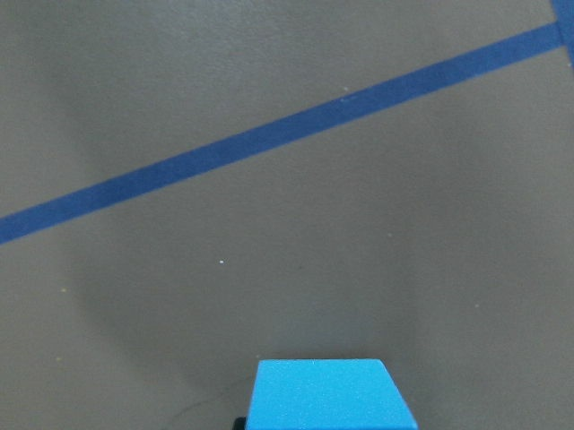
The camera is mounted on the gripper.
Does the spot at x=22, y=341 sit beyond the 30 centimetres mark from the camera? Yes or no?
no
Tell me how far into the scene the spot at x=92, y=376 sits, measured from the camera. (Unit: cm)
17.3
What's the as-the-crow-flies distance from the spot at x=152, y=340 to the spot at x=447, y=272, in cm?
12.6
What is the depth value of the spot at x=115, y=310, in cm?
17.2
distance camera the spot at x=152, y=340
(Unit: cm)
17.2
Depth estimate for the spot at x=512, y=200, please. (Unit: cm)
16.9
